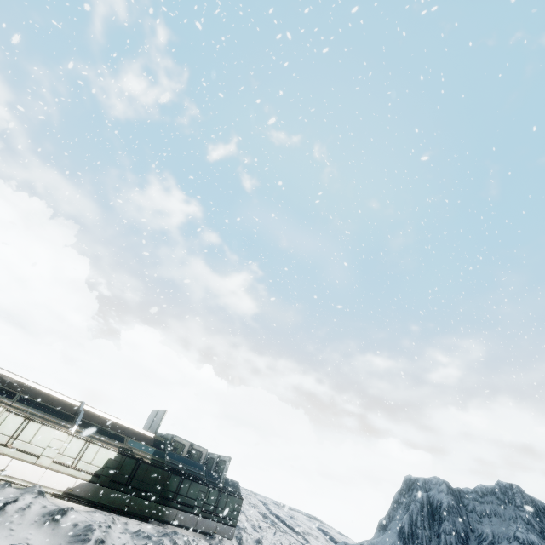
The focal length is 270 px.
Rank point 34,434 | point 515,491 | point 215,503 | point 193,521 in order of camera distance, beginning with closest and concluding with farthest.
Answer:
1. point 34,434
2. point 193,521
3. point 215,503
4. point 515,491

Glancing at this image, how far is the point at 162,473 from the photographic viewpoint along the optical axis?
1911 centimetres

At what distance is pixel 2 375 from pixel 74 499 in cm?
886

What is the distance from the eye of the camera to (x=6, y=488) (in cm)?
1284

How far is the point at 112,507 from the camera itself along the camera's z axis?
16.8m

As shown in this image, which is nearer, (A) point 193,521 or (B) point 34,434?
(B) point 34,434

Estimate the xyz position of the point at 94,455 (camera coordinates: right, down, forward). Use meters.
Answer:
(-11.10, 11.42, 17.03)

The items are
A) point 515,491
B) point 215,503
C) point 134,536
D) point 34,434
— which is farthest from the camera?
point 515,491

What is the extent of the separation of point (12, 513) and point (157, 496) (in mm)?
9192

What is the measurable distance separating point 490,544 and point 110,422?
32956mm

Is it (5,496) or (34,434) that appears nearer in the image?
(5,496)

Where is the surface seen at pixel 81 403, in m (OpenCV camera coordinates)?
(-13.93, 9.53, 19.86)

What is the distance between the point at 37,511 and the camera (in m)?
12.3

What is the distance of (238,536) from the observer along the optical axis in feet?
73.6

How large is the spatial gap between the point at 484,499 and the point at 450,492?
2983 mm

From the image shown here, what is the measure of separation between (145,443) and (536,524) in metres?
34.8

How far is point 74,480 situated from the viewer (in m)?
16.0

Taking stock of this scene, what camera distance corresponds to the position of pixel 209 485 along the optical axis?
822 inches

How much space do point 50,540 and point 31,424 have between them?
22.2 ft

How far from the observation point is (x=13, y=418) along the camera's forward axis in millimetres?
15227

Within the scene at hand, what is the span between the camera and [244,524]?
94.2 ft

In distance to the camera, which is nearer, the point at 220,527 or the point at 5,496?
the point at 5,496

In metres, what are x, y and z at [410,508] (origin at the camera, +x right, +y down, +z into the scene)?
(14.12, 24.12, 27.81)
